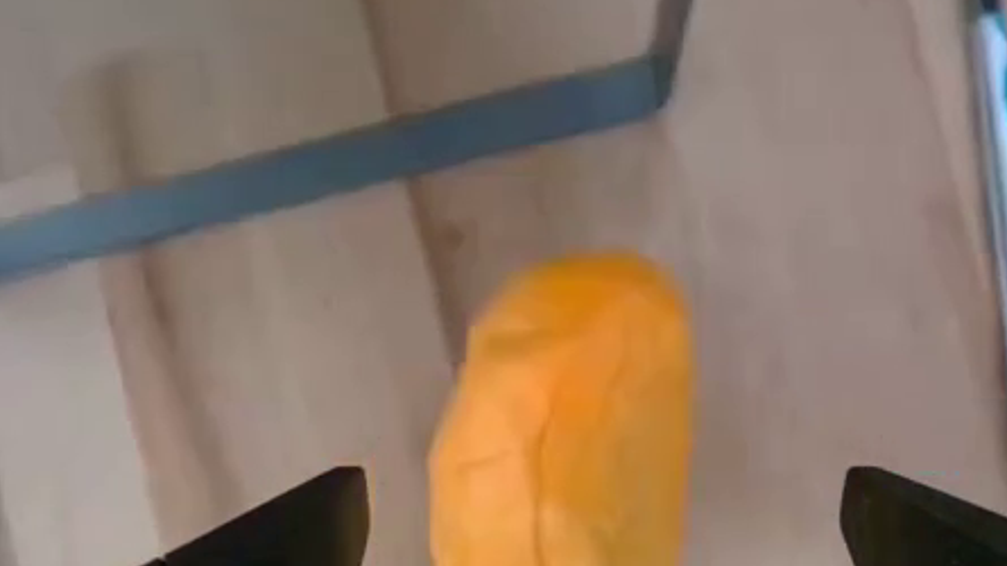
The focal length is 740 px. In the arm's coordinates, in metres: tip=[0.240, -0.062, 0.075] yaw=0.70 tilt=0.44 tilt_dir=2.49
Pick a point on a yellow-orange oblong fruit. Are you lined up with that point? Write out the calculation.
Yellow-orange oblong fruit: at (562, 496)
Where the gripper would land: (615, 490)
Gap right in the image ≈ -0.010 m
Gap up in the image ≈ -0.001 m
Image right, in the arm's axes = (cos(yaw), sin(yaw)) = (cos(0.70), sin(0.70)) = (0.765, 0.644)
Image up, in the arm's axes = (-sin(yaw), cos(yaw)) = (-0.644, 0.765)
Move = gap right × image right + gap up × image up = -0.010 × (0.765, 0.644) + (-0.001) × (-0.644, 0.765) = (-0.007, -0.007) m
Target = tip + move = (0.240, -0.062) + (-0.007, -0.007) = (0.233, -0.069) m
Length of the move = √((-0.007)² + (-0.007)²) = 0.010 m
Lined up (within 0.02 m)? 0.010 < 0.02, so yes
